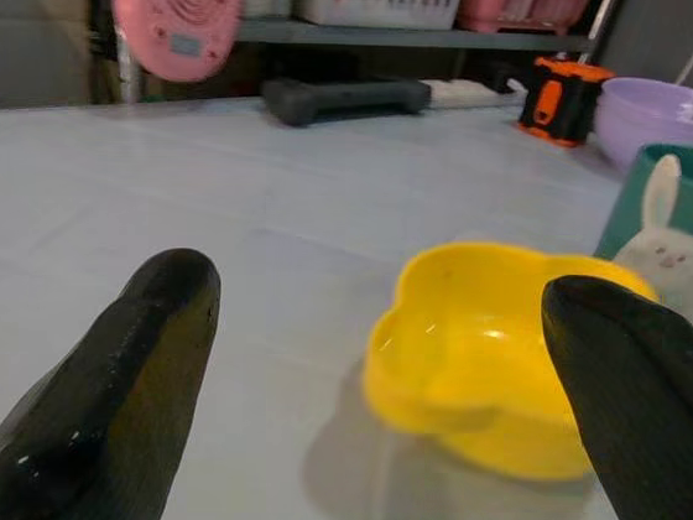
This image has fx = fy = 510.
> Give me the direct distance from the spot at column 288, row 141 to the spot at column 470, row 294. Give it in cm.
29.8 centimeters
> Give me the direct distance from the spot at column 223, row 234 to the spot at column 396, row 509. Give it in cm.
20.6 centimeters
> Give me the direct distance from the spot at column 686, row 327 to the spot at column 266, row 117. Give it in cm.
50.4 centimeters
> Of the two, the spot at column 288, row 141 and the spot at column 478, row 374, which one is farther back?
The spot at column 288, row 141
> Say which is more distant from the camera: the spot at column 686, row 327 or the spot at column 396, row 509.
The spot at column 396, row 509
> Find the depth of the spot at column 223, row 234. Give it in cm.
33.3 centimeters
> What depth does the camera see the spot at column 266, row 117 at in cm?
53.1 centimeters
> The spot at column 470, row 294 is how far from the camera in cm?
24.1 centimeters
